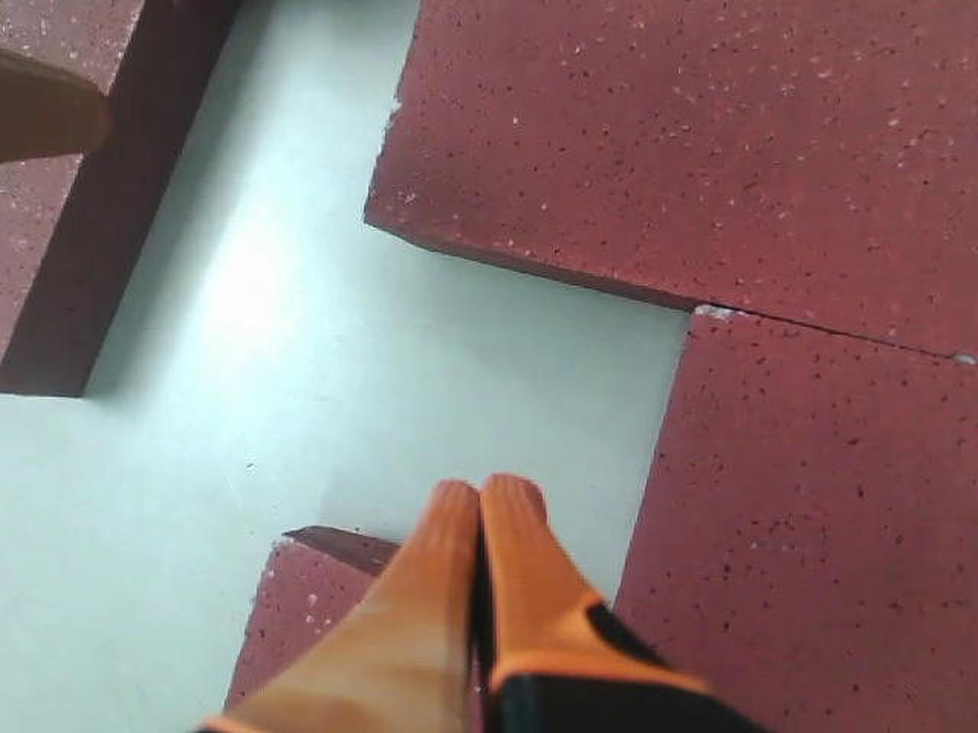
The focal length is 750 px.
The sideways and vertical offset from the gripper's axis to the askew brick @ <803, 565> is 9 centimetres to the right and 6 centimetres down.
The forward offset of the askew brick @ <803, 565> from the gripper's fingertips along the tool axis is 7 centimetres.
